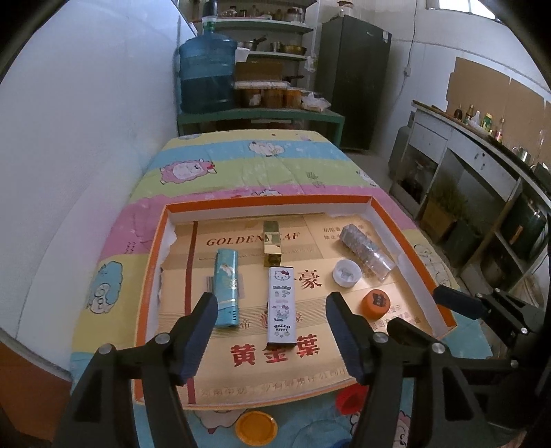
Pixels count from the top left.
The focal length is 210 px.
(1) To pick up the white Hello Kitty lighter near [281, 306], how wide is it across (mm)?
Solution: 25
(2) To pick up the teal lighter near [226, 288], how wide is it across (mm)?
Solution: 23
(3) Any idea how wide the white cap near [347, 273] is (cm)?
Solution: 3.0
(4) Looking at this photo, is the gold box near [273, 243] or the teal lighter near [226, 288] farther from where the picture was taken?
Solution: gold box
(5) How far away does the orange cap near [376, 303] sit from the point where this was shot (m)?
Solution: 0.186
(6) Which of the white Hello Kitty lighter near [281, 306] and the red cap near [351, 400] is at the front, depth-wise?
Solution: red cap
